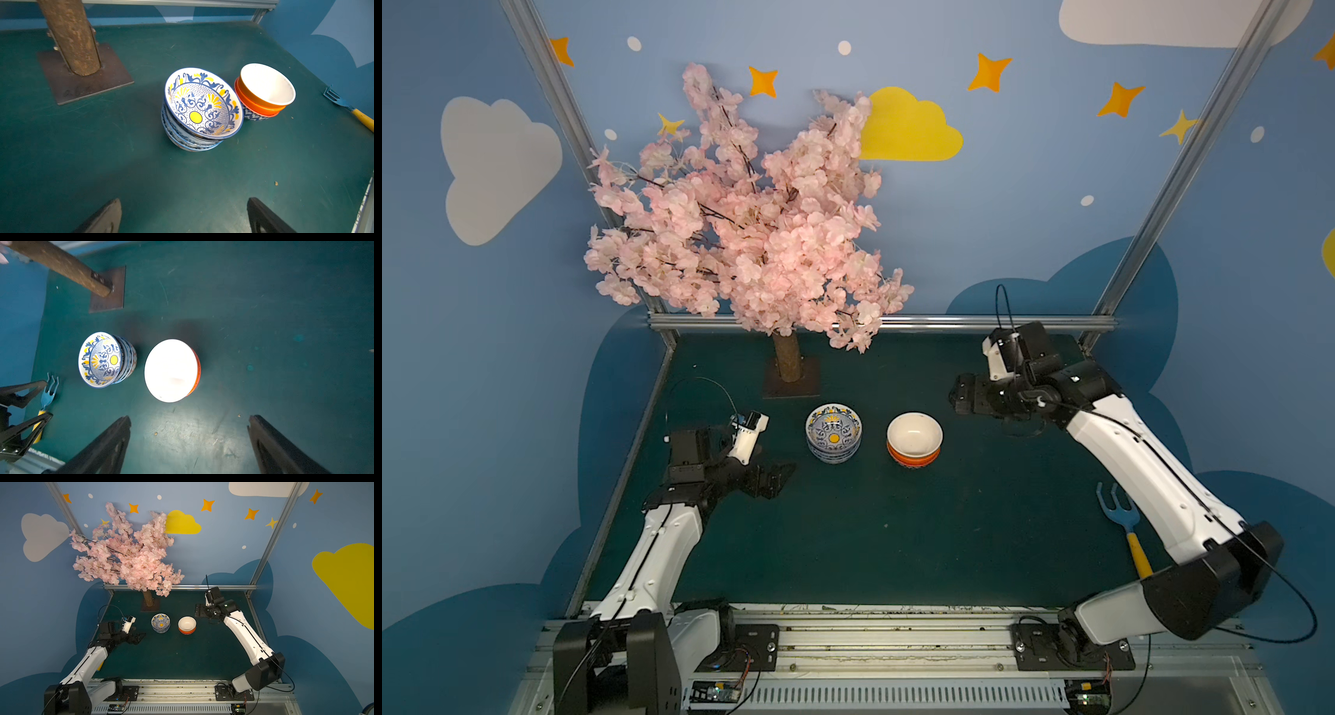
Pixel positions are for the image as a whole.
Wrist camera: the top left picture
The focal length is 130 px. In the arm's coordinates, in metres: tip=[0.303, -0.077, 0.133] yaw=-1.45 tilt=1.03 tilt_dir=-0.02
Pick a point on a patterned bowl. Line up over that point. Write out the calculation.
Patterned bowl: pixel (202, 105)
Going straight down, the gripper lands at: (166, 204)
Offset right in the picture ≈ 0.047 m
Offset up in the picture ≈ 0.141 m
Picture right, in the arm's axes = (cos(yaw), sin(yaw)) = (cos(-1.45), sin(-1.45)) = (0.121, -0.993)
Picture up, in the arm's axes = (-sin(yaw), cos(yaw)) = (0.993, 0.121)
Move = offset right · picture right + offset up · picture up = 0.047 · (0.121, -0.993) + 0.141 · (0.993, 0.121) = (0.146, -0.030) m
New position = tip + move = (0.303, -0.077) + (0.146, -0.030) = (0.449, -0.107) m
Length of the move = √(0.146² + (-0.030)²) = 0.149 m
Lined up before the move (within 0.02 m)? 0.149 ≥ 0.02, so no
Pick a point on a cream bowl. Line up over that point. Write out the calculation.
Cream bowl: pixel (267, 84)
Going straight down, the gripper lands at: (166, 204)
Offset right in the picture ≈ 0.204 m
Offset up in the picture ≈ 0.219 m
Picture right, in the arm's axes = (cos(yaw), sin(yaw)) = (cos(-1.45), sin(-1.45)) = (0.121, -0.993)
Picture up, in the arm's axes = (-sin(yaw), cos(yaw)) = (0.993, 0.121)
Move = offset right · picture right + offset up · picture up = 0.204 · (0.121, -0.993) + 0.219 · (0.993, 0.121) = (0.242, -0.176) m
New position = tip + move = (0.303, -0.077) + (0.242, -0.176) = (0.545, -0.253) m
Length of the move = √(0.242² + (-0.176)²) = 0.299 m
Lined up before the move (within 0.02 m)? 0.299 ≥ 0.02, so no
